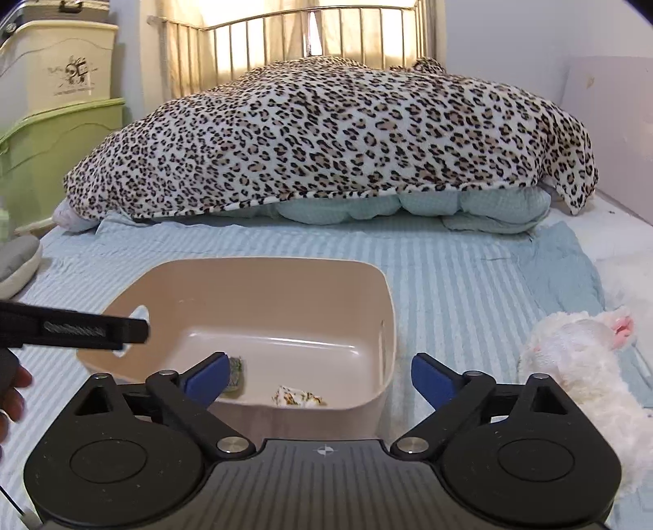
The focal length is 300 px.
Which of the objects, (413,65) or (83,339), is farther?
(413,65)

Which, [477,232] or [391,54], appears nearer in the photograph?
[477,232]

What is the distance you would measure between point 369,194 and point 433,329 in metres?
0.343

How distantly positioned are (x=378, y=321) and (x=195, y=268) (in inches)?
9.34

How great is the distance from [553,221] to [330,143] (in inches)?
21.93

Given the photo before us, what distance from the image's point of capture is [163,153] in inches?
26.47

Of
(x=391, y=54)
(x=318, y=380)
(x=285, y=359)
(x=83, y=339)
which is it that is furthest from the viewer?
(x=391, y=54)

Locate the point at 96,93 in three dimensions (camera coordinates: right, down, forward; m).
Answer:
(-1.064, -0.903, 0.897)

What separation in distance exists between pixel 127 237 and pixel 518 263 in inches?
37.60

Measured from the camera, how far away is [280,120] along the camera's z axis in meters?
0.584

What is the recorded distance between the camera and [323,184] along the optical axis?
62.8 cm

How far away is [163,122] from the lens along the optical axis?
2.229 feet

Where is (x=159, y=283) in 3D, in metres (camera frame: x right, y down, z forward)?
(-0.217, -0.003, 0.359)

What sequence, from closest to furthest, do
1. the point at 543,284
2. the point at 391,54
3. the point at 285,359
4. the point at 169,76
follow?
the point at 285,359
the point at 543,284
the point at 169,76
the point at 391,54

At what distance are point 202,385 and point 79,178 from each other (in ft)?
3.392

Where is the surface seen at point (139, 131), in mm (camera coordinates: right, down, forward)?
(-545, -457, 688)

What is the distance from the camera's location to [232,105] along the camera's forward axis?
0.623m

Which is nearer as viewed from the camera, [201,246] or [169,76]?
[201,246]

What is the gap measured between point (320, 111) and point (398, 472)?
2.150 feet

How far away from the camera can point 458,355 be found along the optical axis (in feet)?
1.147

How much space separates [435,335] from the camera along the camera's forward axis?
1.260ft

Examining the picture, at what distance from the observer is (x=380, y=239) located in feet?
2.058

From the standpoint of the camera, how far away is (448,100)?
509 mm
